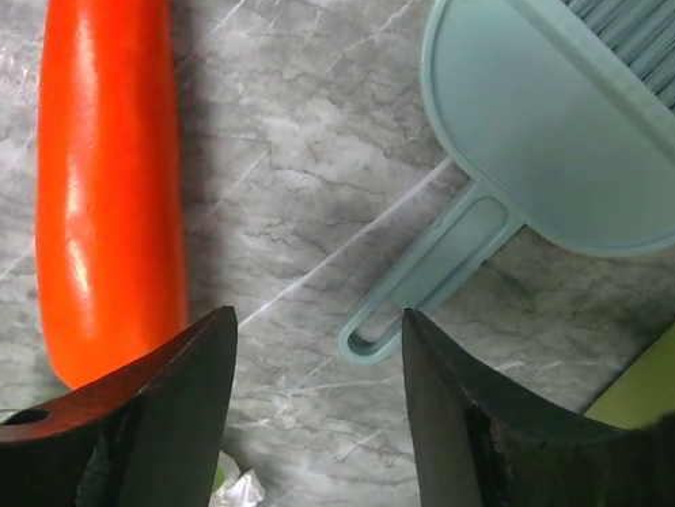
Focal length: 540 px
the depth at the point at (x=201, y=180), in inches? Roughly 7.1 inches from the viewpoint.
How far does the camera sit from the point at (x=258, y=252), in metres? Depth: 0.191 metres.
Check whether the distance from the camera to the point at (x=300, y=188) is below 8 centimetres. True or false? false
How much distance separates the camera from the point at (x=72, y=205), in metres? 0.149 metres, roughly.
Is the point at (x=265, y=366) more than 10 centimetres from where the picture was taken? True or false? true
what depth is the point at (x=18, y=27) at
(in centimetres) I'd say 16.1 centimetres.
